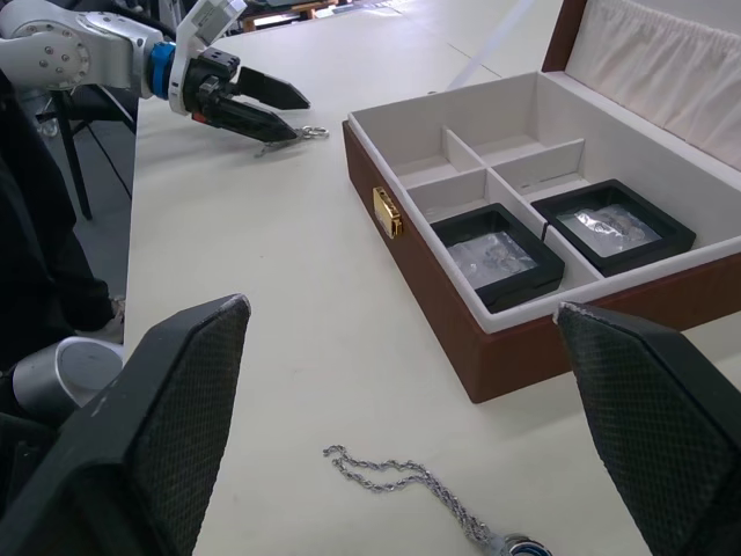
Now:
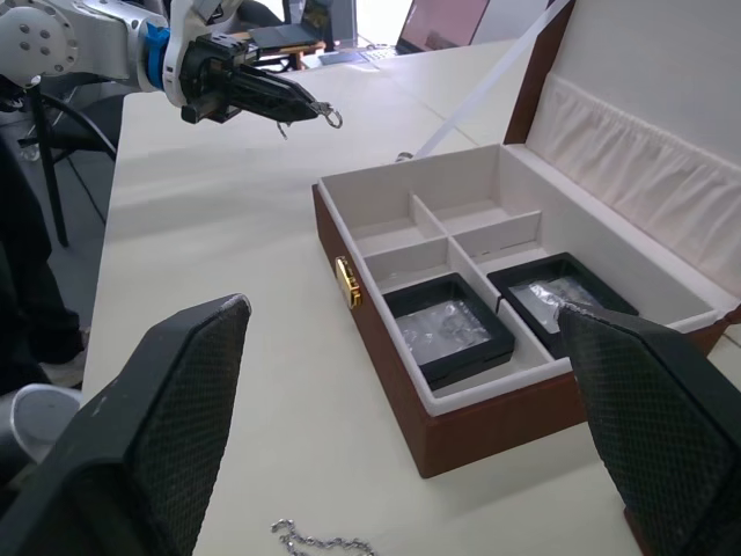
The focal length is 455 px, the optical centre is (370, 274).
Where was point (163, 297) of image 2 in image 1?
[196, 241]
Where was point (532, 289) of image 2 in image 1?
[578, 217]
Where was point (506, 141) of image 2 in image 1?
[544, 69]
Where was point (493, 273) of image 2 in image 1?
[537, 202]
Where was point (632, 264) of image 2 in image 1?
[690, 184]
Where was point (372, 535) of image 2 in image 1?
[425, 457]
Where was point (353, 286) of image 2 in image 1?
[394, 214]
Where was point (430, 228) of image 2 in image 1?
[466, 162]
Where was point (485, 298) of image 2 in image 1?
[530, 226]
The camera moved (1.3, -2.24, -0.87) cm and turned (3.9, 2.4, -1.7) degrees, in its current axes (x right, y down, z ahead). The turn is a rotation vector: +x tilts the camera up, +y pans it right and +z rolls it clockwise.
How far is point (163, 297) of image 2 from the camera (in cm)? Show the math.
In image 1: (196, 241)
Lens distortion: small
Without the rotation = (196, 241) rotated by (-3.9, -2.4, 1.7) degrees = (175, 266)
Shift in y = 266 − 297 = -31 px
Pixels from centre = 266 − 274 = -8 px
Depth = (focal length × move down − pixels from centre × move ahead) / shift = (455 × (-2.24) − (-8) × (-0.87)) / (-31) = (-1019.2 − 6.96) / (-31) = -1026.16 / (-31) = 33.1 cm
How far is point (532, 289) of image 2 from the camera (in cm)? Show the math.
In image 1: (578, 217)
Lens distortion: small
Without the rotation = (578, 217) rotated by (-3.9, -2.4, 1.7) degrees = (555, 255)
Shift in y = 255 − 289 = -34 px
Pixels from centre = 255 − 274 = -19 px
Depth = (focal length × move down − pixels from centre × move ahead) / shift = (455 × (-2.24) − (-19) × (-0.87)) / (-34) = (-1019.2 − 16.53) / (-34) = -1035.73 / (-34) = 30.5 cm
